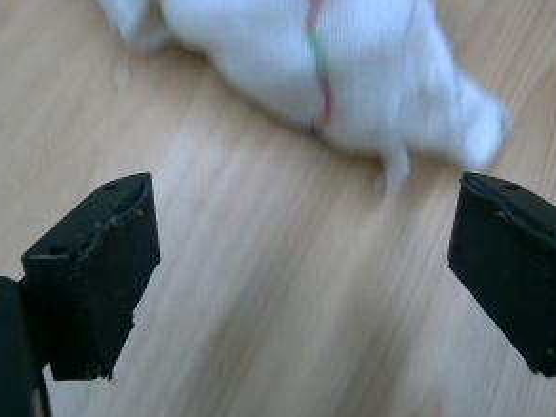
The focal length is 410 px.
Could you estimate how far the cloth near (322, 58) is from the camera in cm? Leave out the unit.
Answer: 13.2
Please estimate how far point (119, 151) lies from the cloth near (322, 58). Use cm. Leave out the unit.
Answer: 8.2
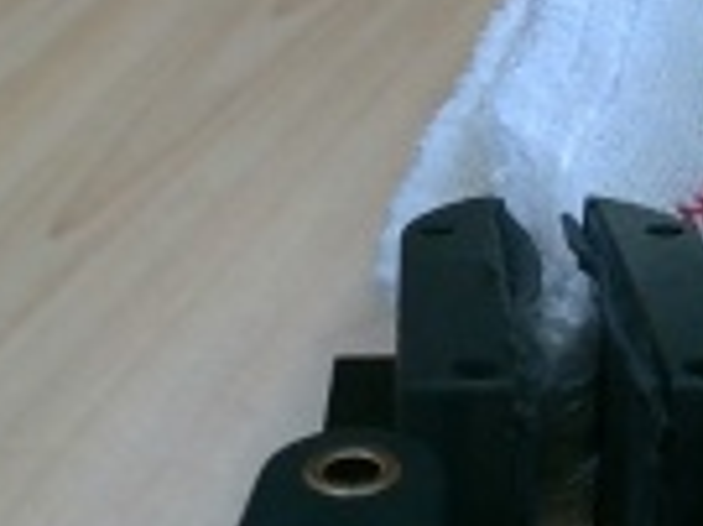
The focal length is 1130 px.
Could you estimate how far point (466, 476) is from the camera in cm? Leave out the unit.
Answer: 8.0
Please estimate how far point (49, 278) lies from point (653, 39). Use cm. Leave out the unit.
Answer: 14.2
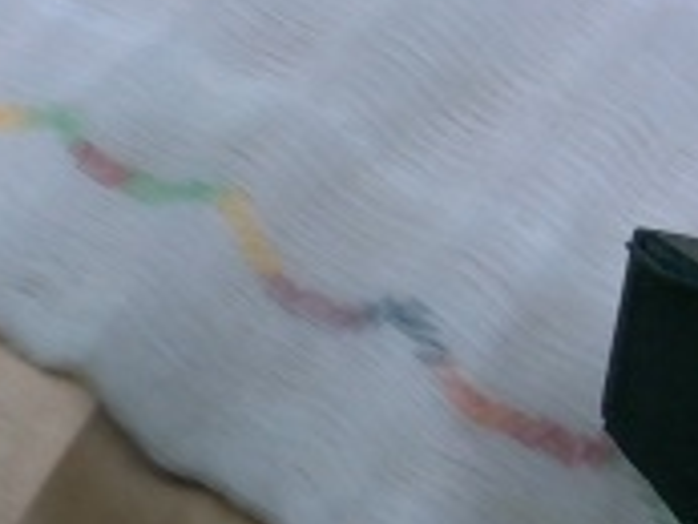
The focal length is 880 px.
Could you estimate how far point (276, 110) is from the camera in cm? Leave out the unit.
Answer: 14.9
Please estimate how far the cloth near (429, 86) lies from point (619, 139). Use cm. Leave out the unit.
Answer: 3.2
